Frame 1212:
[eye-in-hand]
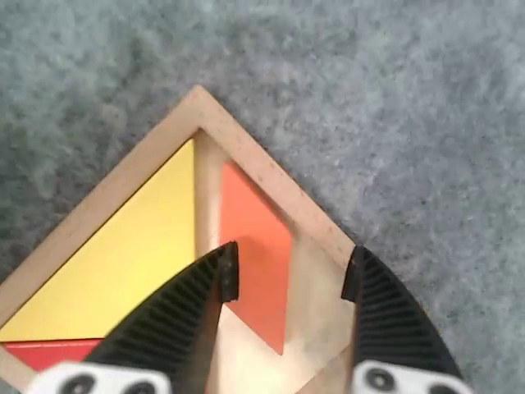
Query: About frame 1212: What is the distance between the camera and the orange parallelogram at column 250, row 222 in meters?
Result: Approx. 0.130 m.
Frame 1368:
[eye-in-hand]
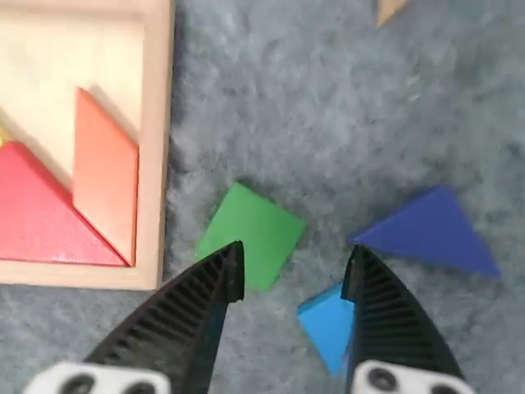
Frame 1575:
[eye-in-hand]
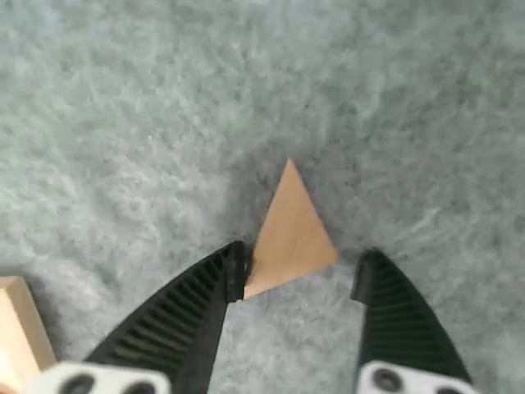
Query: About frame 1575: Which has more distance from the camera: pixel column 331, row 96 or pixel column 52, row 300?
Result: Pixel column 52, row 300.
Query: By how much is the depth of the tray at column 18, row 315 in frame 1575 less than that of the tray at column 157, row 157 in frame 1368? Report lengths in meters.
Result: 0.030 m.
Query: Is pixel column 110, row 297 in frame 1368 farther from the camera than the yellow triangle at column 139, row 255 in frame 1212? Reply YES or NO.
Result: YES.
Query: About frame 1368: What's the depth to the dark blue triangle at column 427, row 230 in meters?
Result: Approx. 0.157 m.
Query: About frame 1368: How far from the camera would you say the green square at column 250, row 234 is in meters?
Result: Approx. 0.156 m.
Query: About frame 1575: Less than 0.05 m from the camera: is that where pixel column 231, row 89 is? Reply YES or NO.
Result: NO.
